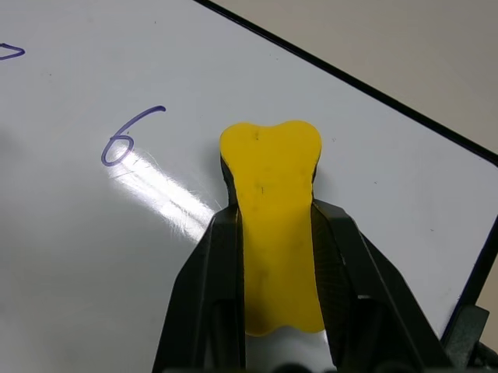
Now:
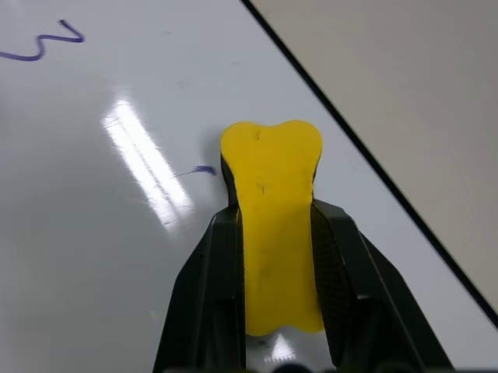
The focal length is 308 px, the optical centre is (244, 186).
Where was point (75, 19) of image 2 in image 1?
[20, 35]
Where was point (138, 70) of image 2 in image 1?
[84, 54]
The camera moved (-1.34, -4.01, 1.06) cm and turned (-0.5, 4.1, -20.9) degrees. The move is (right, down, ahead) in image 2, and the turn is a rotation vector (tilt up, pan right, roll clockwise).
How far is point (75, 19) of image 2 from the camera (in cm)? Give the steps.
Match in image 1: (20, 35)
Lens distortion: small
Corrected for the turn = (20, 35) rotated by (0.5, -4.1, 20.9) degrees = (58, -54)
Shift in y = -54 - 19 = -73 px
Pixels from centre = -54 - 186 = -240 px
Depth = (focal length * move down - pixels from centre * move ahead) / shift = (308 * (-4.01) - (-240) * 1.06) / (-73) = (-1235.08 - (-254.4)) / (-73) = -980.68 / (-73) = 13.4 cm
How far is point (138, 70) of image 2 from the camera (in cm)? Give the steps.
Match in image 1: (84, 54)
Lens distortion: small
Corrected for the turn = (84, 54) rotated by (0.5, -4.1, 20.9) degrees = (116, -8)
Shift in y = -8 - 70 = -78 px
Pixels from centre = -8 - 186 = -194 px
Depth = (focal length * move down - pixels from centre * move ahead) / shift = (308 * (-4.01) - (-194) * 1.06) / (-78) = (-1235.08 - (-205.64)) / (-78) = -1029.44 / (-78) = 13.2 cm
